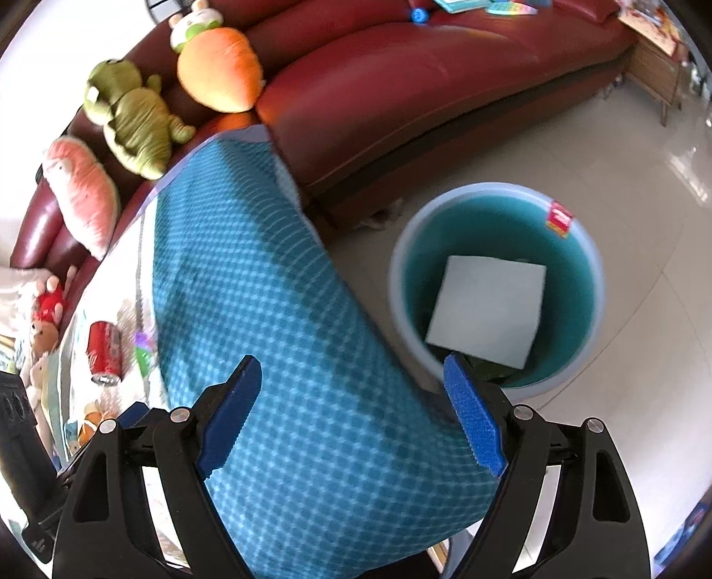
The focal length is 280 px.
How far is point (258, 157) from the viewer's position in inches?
18.45

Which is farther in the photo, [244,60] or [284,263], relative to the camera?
[244,60]

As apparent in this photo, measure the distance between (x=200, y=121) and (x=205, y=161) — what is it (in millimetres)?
465

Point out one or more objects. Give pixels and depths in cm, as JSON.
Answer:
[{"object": "red label", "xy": [559, 218], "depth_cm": 24.4}]

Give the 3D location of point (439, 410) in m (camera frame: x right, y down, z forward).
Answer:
(0.082, 0.118, 0.246)

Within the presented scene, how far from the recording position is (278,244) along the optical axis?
0.272 m

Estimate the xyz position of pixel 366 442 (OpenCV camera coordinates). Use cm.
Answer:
(0.8, 10.7, 17.5)

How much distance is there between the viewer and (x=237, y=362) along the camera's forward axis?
9.00 inches

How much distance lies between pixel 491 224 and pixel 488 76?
0.431 m

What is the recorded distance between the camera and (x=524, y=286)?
0.981 ft

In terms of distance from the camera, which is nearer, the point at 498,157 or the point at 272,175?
the point at 272,175

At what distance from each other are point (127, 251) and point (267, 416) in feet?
1.589

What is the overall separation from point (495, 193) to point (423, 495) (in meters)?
0.303

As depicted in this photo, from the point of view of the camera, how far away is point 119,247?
454mm

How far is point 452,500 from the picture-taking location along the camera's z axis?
0.491 ft

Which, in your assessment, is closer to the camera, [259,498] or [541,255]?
[259,498]

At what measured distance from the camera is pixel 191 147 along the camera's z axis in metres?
0.619

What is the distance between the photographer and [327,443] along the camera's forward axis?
18.1 cm
